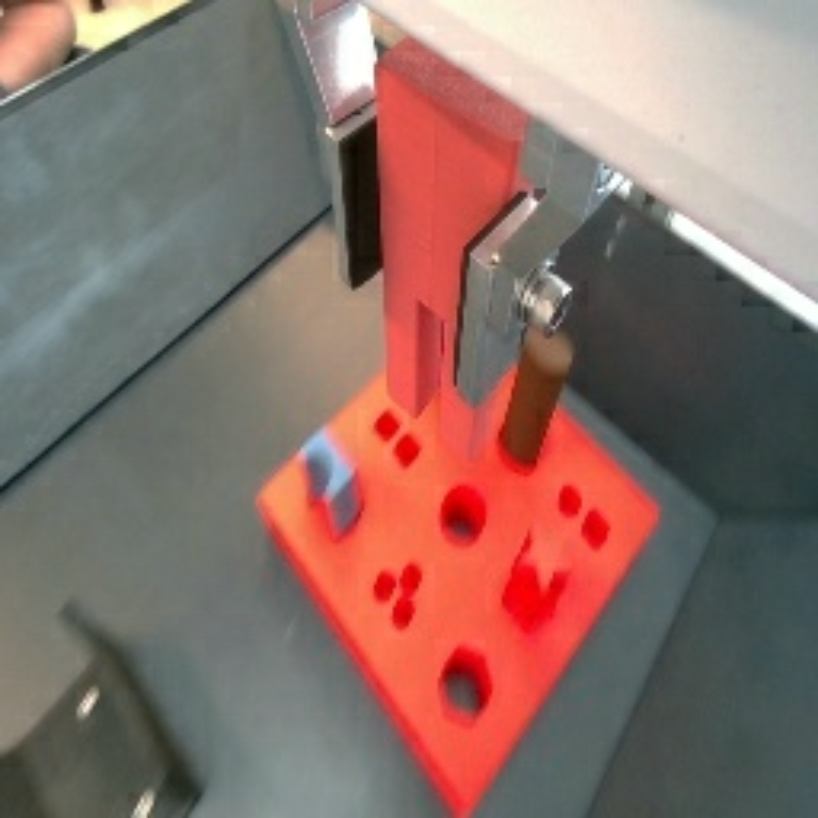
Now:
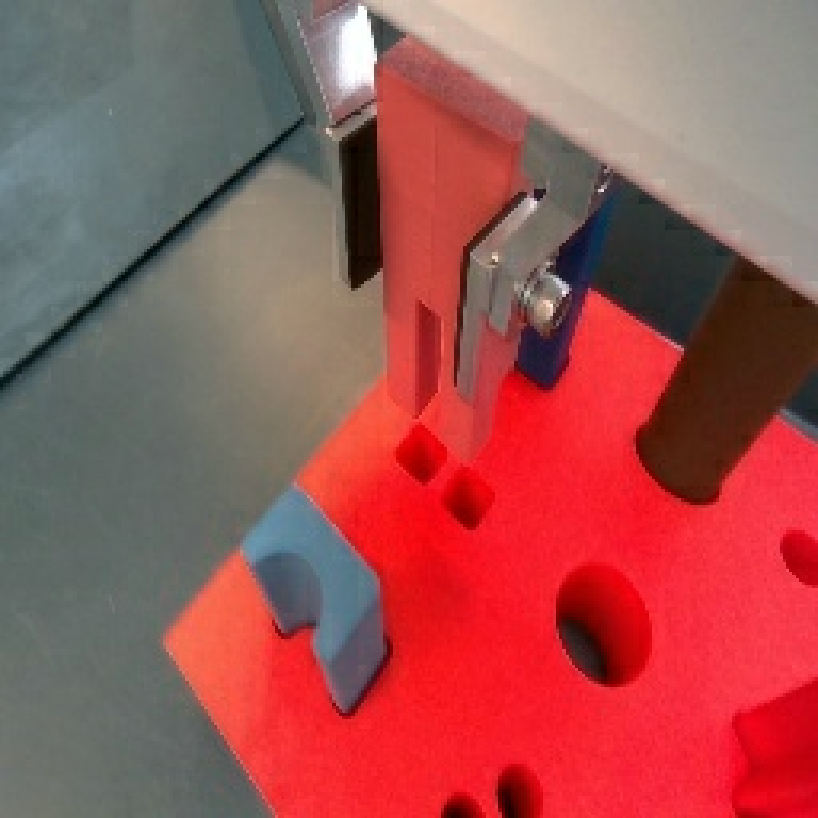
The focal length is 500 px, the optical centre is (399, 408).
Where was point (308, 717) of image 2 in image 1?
[321, 535]
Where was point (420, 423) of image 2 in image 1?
[388, 409]
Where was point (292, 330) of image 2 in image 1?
[326, 344]
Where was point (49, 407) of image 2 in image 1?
[185, 374]
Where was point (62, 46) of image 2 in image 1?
[200, 156]
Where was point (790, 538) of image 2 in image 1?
[566, 488]
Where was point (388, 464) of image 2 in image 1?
[370, 430]
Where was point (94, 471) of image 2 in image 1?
[211, 413]
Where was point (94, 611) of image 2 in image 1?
[213, 487]
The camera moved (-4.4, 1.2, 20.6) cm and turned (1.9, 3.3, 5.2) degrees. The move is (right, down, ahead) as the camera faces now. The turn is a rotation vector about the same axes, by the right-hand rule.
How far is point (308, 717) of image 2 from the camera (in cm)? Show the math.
In image 1: (321, 535)
Lens distortion: small, but non-square pixels can throw off triangulation
Estimated depth: about 17.3 cm
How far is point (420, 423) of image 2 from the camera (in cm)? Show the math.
In image 1: (388, 409)
Lens distortion: small
With the camera's turn undone = (388, 409) rotated by (-1.9, -3.3, -5.2) degrees = (360, 428)
Parallax in x = 360 - 420 = -60 px
Pixels from centre = 360 - 399 = -39 px
Depth = (focal length * move right - pixels from centre * move ahead) / parallax = (500 * (-4.4) - (-39) * 20.6) / (-60) = (-2200 - (-803.4)) / (-60) = -1396.6 / (-60) = 23.3 cm
